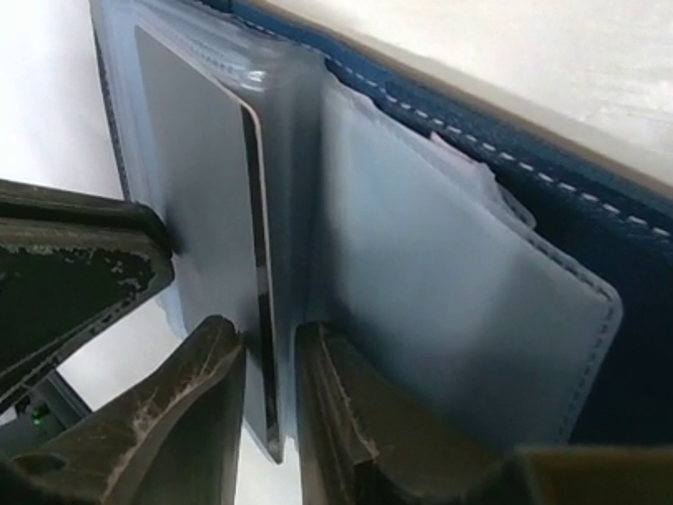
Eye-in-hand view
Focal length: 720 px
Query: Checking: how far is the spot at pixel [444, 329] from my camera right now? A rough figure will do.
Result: 5 inches.
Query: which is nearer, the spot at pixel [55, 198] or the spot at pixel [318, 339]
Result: The spot at pixel [318, 339].
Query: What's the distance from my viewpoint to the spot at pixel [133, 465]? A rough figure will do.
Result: 3 inches.
